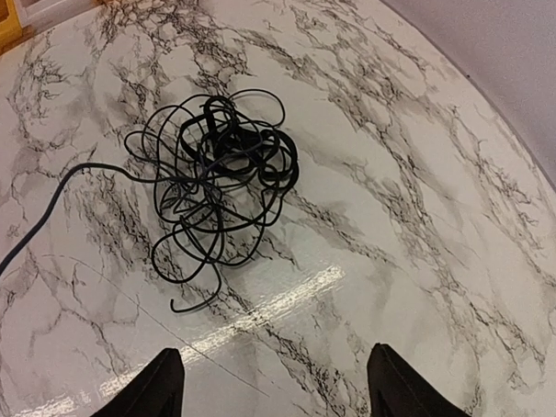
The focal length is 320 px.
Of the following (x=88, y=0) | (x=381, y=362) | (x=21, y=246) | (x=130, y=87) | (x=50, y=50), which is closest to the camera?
(x=381, y=362)

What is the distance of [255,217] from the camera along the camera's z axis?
0.813ft

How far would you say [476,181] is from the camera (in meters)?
0.288

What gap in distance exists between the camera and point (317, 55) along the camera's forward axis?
335 mm

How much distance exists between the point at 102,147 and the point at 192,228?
0.122m

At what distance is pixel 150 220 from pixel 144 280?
0.048 metres

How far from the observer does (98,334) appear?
0.647ft

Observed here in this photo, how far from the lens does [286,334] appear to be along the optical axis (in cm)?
21.4

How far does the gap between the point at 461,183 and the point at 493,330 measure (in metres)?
0.147

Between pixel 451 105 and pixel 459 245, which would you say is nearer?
pixel 459 245

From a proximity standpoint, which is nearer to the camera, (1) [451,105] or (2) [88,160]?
(2) [88,160]

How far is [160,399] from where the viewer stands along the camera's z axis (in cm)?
7.2

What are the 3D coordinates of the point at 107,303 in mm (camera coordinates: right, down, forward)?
(-128, 72, 207)

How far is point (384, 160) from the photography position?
283mm

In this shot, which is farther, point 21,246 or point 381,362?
point 21,246

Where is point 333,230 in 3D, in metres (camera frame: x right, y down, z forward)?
(0.044, 0.017, 0.250)

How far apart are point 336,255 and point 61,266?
22.3cm

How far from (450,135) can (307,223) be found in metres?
0.200

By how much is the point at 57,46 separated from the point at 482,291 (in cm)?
57.1

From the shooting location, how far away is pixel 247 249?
0.778ft

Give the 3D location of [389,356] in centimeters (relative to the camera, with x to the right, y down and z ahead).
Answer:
(3.3, 4.4, 8.3)

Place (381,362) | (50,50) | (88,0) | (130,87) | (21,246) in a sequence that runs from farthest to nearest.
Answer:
(88,0) → (50,50) → (130,87) → (21,246) → (381,362)

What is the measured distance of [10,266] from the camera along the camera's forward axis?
0.671 feet
